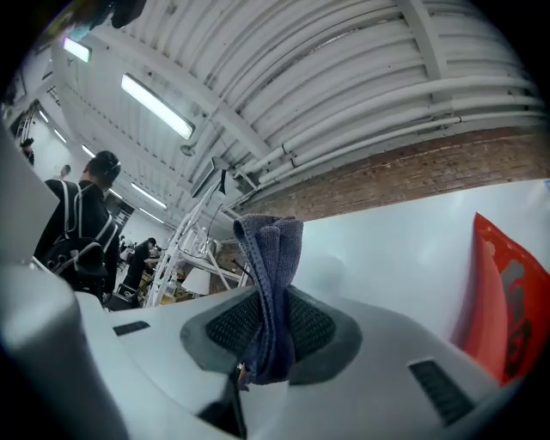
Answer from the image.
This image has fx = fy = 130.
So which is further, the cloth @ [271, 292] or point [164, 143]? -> Point [164, 143].
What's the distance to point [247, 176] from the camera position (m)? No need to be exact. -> 1.54 metres.
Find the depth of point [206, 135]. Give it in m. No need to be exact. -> 1.46 metres.
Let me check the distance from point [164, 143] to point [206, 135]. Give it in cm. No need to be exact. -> 100 centimetres.
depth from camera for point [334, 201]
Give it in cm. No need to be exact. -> 95 centimetres.
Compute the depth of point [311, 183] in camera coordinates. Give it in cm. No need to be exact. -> 125 centimetres.
